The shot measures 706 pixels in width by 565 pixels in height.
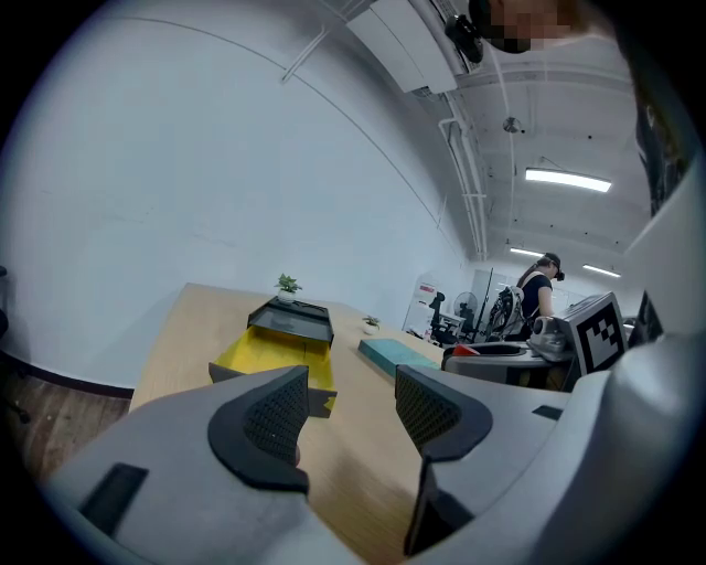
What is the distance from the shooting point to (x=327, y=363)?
336 millimetres

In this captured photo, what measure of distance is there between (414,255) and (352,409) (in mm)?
2065

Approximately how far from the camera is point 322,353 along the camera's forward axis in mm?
400

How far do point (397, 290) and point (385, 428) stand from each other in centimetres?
181.3

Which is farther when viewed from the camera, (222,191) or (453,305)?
(453,305)

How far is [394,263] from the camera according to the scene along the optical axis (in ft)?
5.874

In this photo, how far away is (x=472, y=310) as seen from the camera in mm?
3953

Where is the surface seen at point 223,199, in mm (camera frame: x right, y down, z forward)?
(-646, -411, 648)

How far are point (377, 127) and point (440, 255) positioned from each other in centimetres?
230.7

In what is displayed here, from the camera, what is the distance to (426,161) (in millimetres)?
1891

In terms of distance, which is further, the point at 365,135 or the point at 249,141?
the point at 365,135

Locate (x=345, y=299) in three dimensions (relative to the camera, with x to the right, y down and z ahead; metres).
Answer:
(-0.071, 0.146, 1.384)

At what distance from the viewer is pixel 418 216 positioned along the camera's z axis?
1980mm

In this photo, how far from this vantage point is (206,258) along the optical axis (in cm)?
65.8

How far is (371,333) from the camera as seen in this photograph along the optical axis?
0.719 metres

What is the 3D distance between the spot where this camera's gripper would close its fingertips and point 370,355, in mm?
418

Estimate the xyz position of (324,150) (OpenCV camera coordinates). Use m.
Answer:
(-0.200, -0.897, 0.953)

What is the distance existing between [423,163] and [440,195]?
751 millimetres

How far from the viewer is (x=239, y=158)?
0.640 meters

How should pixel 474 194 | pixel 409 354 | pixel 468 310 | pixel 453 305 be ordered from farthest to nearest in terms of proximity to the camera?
pixel 453 305
pixel 468 310
pixel 474 194
pixel 409 354

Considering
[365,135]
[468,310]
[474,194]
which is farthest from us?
[468,310]

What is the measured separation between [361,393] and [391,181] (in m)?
1.734

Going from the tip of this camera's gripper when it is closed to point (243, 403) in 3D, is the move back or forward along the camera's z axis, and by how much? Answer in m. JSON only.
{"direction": "back", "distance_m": 0.054}

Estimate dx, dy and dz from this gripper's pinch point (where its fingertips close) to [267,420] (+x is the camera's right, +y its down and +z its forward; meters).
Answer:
(-0.051, 0.015, -0.047)

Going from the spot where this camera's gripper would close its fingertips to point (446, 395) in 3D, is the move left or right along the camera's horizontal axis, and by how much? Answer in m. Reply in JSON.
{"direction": "right", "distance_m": 0.036}

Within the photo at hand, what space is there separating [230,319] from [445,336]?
2.978m
